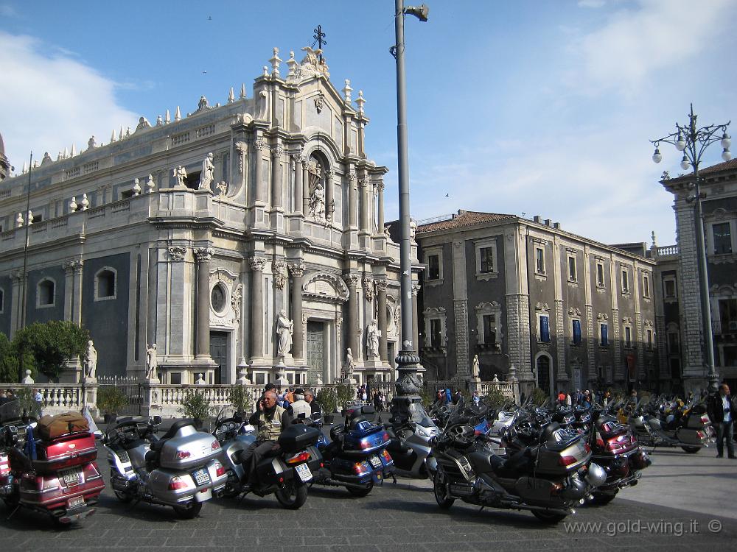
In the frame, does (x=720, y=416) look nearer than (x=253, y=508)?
No

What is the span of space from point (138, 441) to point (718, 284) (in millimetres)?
35671

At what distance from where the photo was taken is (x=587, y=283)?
159ft

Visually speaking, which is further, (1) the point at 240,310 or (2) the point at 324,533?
(1) the point at 240,310

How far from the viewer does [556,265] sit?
45.0 metres

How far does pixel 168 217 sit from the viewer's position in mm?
29188

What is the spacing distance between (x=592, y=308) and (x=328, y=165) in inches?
873

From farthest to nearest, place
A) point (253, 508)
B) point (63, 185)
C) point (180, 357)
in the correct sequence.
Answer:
point (63, 185) → point (180, 357) → point (253, 508)

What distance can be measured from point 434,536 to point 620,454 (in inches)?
127

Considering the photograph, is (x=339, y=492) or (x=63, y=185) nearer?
(x=339, y=492)

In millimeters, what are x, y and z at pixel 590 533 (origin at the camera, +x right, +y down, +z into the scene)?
(2542, 2955, 8148)

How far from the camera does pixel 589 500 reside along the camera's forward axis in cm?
977

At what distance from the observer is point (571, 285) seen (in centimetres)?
4653

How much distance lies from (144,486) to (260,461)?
1.53 meters

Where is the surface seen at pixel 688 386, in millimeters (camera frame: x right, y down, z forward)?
(16929, 5825, 37656)

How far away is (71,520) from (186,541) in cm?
161

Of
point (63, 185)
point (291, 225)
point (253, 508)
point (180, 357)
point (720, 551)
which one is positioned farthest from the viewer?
point (63, 185)

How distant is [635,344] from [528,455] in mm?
48001

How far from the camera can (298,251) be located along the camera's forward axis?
1318 inches

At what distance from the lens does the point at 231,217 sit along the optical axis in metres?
31.8

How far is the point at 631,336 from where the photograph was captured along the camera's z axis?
174ft

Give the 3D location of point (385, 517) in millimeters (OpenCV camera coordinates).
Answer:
(223, 3120, 9180)

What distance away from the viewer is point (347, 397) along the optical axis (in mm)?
29516
